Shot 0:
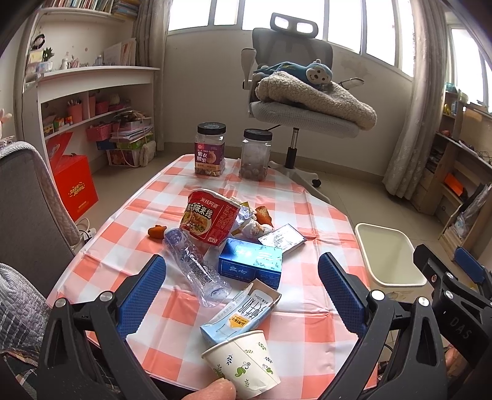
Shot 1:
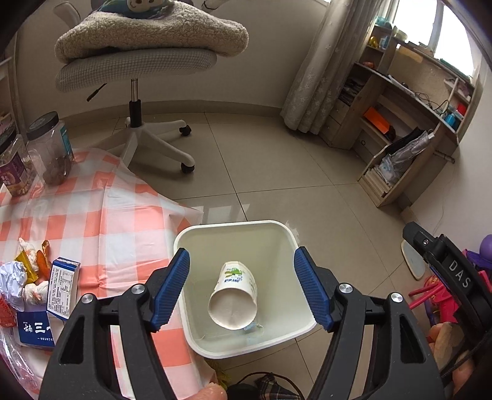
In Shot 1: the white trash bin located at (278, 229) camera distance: 14.8 in
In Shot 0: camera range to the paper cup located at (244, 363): 6.1 in
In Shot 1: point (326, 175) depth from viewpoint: 41.1 in
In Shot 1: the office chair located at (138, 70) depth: 12.6 in
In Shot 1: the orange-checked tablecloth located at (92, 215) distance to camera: 11.1 in
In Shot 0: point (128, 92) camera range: 46.1 in
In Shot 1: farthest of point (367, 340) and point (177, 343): point (367, 340)
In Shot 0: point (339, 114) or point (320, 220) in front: point (320, 220)
